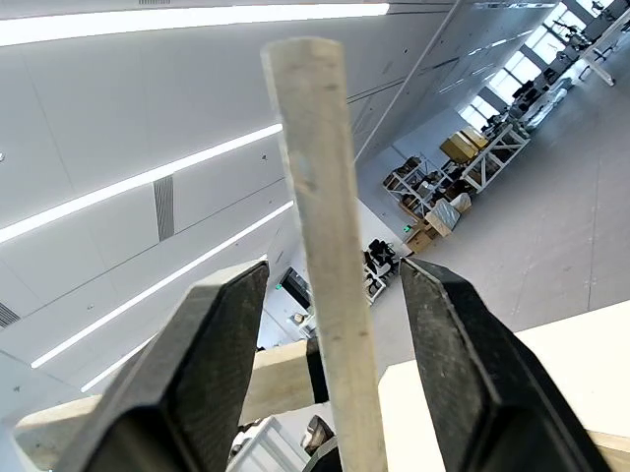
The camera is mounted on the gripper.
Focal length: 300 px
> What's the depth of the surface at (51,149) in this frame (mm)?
Close to 1513 mm.
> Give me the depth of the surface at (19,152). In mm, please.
Maybe 1409 mm.
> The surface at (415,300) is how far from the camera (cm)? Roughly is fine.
Roughly 9 cm.
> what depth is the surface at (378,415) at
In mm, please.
That's 101 mm.
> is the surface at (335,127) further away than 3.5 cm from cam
yes
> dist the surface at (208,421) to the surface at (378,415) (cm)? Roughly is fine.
The distance is about 6 cm.
